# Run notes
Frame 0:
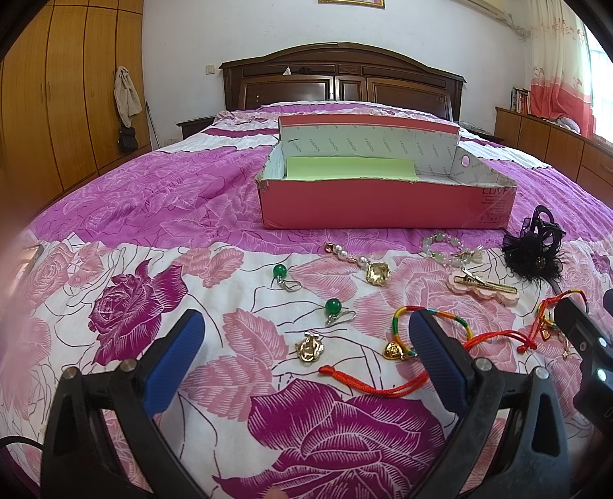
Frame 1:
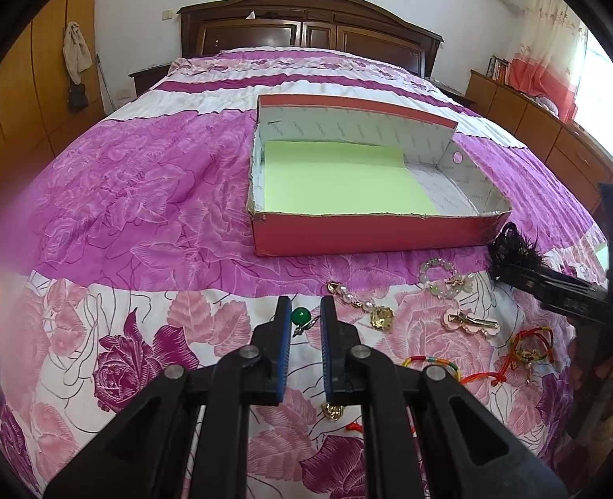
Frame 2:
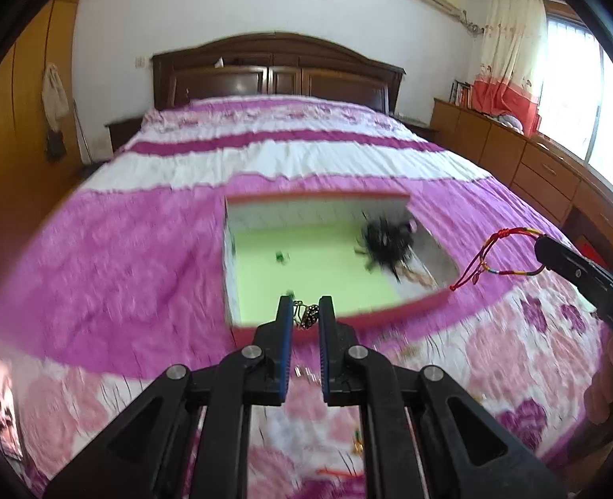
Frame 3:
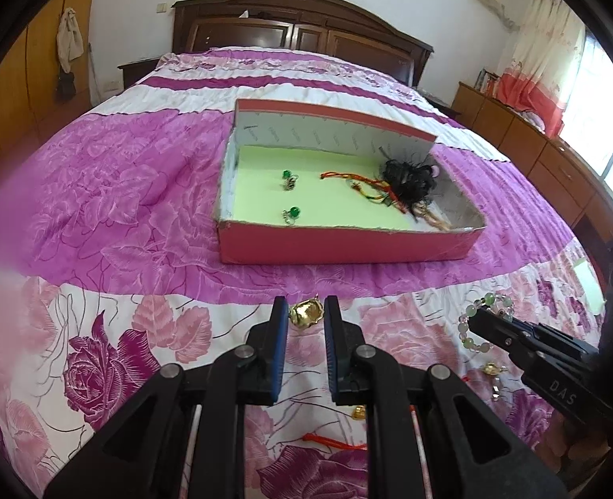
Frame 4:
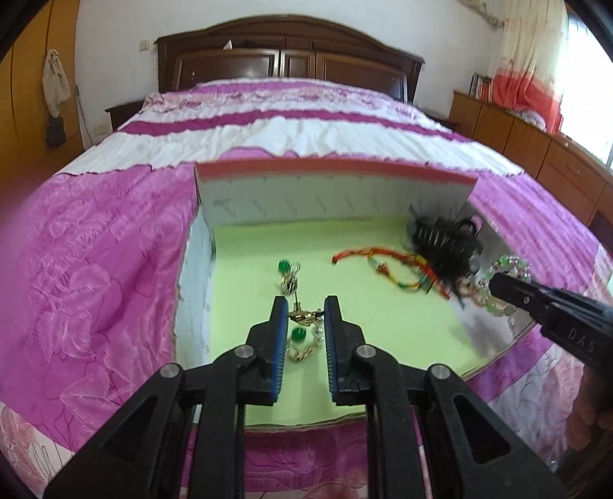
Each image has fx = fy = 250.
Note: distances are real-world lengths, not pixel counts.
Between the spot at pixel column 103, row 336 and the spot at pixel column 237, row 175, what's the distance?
16 centimetres
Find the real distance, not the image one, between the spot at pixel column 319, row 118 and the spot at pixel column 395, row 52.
151 centimetres
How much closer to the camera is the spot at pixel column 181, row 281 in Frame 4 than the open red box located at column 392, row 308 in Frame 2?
10 centimetres
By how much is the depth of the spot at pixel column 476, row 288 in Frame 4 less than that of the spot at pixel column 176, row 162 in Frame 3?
5 centimetres
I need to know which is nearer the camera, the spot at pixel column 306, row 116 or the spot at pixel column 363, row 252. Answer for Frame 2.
the spot at pixel column 363, row 252
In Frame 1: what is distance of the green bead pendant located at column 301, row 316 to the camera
12 centimetres
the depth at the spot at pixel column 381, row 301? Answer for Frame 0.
15 centimetres
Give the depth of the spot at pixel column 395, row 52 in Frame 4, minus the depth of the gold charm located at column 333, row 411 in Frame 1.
123 centimetres
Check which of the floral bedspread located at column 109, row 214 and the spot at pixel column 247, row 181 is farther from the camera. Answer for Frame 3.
the spot at pixel column 247, row 181
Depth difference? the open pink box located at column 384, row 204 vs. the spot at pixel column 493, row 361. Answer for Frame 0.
10 centimetres
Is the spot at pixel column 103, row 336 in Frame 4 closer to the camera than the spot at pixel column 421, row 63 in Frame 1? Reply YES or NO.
YES
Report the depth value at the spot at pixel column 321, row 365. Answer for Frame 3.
15 centimetres
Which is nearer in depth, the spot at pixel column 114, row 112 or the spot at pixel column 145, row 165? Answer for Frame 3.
the spot at pixel column 145, row 165
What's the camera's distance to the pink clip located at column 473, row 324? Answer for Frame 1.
17 centimetres
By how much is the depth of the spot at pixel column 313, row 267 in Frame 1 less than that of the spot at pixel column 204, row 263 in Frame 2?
11 centimetres
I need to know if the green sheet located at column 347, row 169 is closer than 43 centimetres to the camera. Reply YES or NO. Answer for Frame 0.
YES
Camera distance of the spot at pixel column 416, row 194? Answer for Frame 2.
53 centimetres
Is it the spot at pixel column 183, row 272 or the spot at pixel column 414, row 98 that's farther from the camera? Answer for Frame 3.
the spot at pixel column 414, row 98
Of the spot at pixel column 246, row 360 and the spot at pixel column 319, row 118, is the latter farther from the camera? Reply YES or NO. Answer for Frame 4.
YES
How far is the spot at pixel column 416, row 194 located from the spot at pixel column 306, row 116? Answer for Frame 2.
82 centimetres
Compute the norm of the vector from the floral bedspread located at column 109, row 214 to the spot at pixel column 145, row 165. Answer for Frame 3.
8 centimetres
